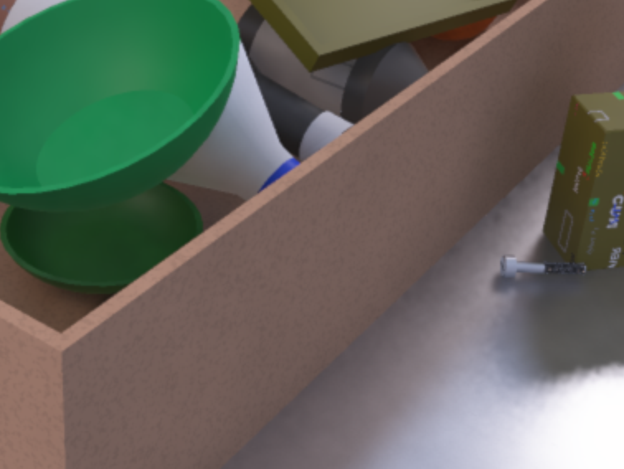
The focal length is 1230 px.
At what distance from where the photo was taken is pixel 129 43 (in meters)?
0.555

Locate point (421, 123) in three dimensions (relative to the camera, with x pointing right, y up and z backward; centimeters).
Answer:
(4.9, 5.0, -55.2)

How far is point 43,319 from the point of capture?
572mm

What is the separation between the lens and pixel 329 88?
69.3 centimetres

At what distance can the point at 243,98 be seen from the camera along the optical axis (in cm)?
57.5

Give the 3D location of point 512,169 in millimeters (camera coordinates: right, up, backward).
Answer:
(113, 37, -689)

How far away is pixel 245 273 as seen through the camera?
462 millimetres

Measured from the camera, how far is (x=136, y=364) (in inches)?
16.53

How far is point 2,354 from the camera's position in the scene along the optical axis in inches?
15.69

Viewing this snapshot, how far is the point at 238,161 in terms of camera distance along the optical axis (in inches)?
22.56

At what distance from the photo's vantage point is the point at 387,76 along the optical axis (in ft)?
2.241

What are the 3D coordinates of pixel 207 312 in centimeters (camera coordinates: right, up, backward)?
(-3.8, -2.8, -44.9)
